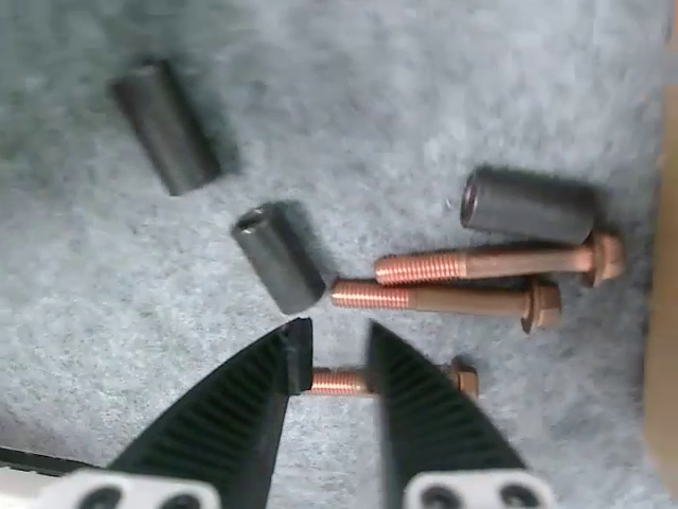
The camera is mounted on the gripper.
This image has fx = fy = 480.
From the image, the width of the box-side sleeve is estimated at 1.9cm.
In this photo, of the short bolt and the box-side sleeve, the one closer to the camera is the box-side sleeve.
